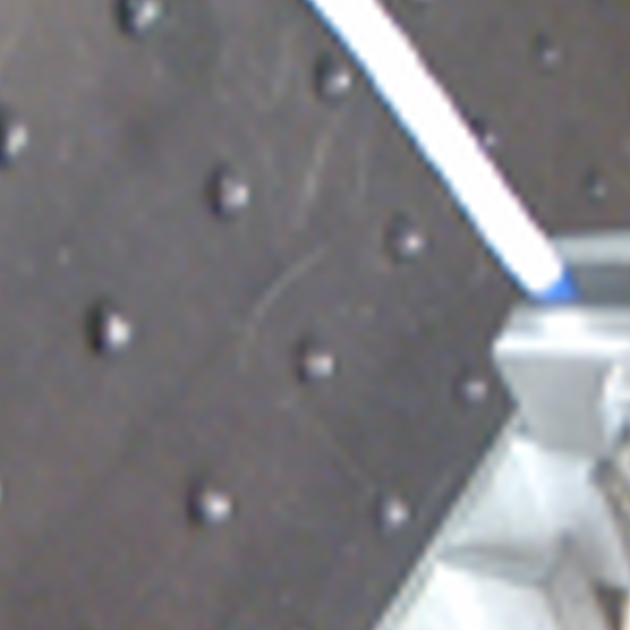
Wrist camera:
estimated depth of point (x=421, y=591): 15.2 cm
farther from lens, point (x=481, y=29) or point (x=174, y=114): point (x=481, y=29)
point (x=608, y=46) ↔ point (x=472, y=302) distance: 6.3 cm
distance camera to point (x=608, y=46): 18.9 cm
